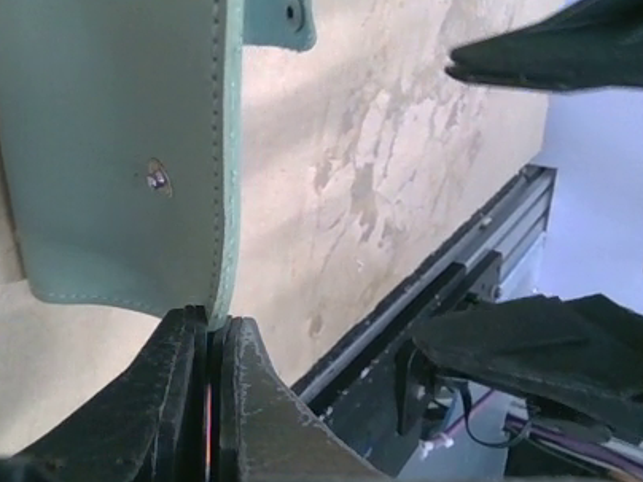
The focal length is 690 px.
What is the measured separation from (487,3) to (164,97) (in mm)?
393

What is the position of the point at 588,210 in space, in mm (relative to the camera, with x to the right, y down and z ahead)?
(284, -34, 770)

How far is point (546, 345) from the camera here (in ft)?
0.717

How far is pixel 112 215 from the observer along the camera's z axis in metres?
0.146

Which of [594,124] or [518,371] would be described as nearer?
[518,371]

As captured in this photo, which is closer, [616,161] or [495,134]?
[495,134]

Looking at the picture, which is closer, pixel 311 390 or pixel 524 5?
pixel 311 390

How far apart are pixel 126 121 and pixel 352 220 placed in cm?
23.5

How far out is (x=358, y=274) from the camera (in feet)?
1.272

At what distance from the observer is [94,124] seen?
137 millimetres

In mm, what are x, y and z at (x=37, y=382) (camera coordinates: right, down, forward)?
(-84, 42, 196)

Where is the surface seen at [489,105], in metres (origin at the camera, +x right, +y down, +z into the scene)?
(0.124, -0.102, 0.525)

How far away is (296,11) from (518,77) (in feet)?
0.185

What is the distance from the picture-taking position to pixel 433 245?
0.490 meters

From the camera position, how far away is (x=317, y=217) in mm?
326

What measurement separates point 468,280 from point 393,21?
0.272 metres

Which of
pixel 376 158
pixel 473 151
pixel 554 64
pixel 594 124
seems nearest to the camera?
pixel 554 64

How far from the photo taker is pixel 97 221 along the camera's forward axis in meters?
0.150

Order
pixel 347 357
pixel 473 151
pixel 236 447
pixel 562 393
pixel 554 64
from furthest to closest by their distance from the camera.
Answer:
pixel 473 151
pixel 347 357
pixel 562 393
pixel 554 64
pixel 236 447

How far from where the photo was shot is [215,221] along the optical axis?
13.1 cm

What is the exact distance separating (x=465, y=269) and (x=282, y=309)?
274 mm

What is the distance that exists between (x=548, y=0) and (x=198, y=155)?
561 millimetres

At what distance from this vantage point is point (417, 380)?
486 millimetres
